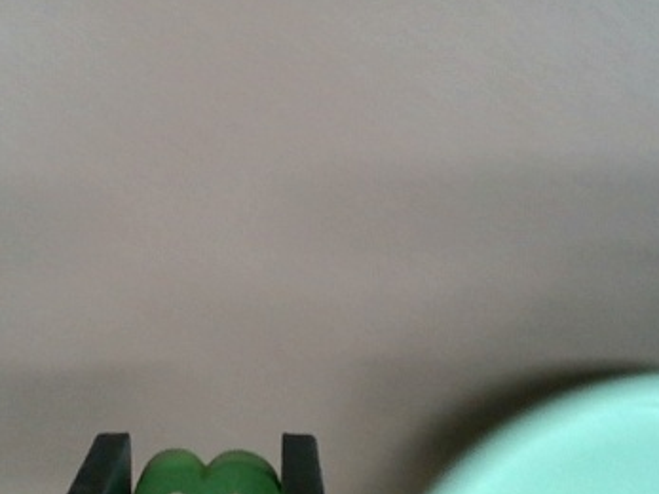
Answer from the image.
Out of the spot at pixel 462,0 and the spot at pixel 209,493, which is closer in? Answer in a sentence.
Of the spot at pixel 209,493 and the spot at pixel 462,0, the one nearer the lens is the spot at pixel 209,493.

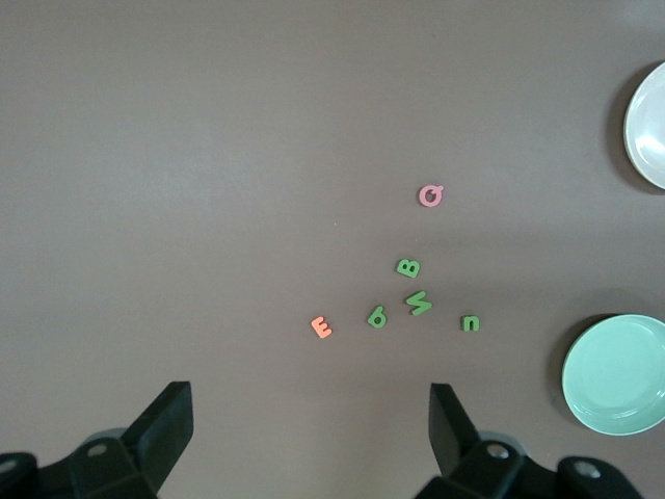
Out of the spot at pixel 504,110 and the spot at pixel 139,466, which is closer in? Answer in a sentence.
Of the spot at pixel 139,466 and the spot at pixel 504,110, the one nearer the lens is the spot at pixel 139,466.

